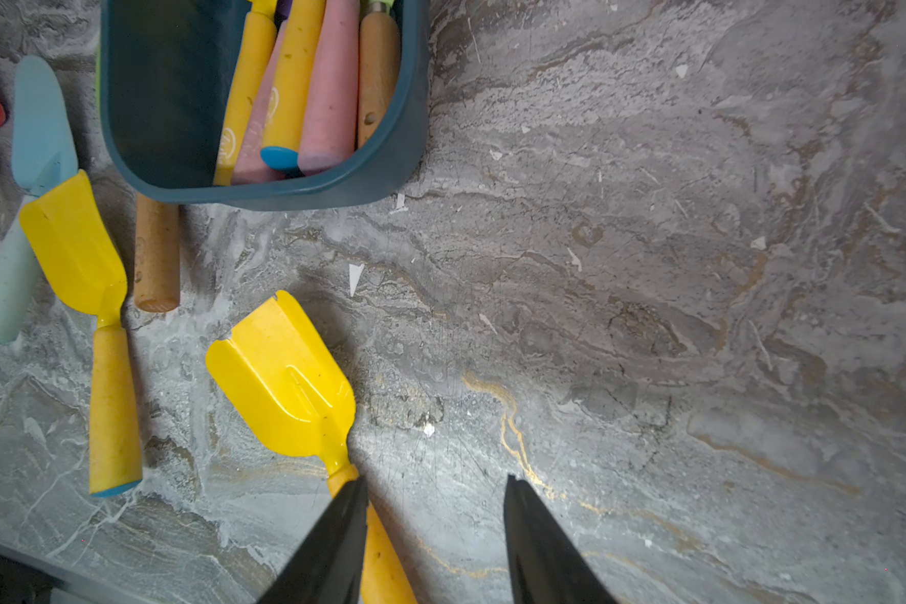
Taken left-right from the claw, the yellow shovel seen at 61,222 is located 268 mm left.
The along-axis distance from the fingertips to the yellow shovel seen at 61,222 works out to 175 mm.
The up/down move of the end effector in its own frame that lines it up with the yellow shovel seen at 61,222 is 27 mm up.
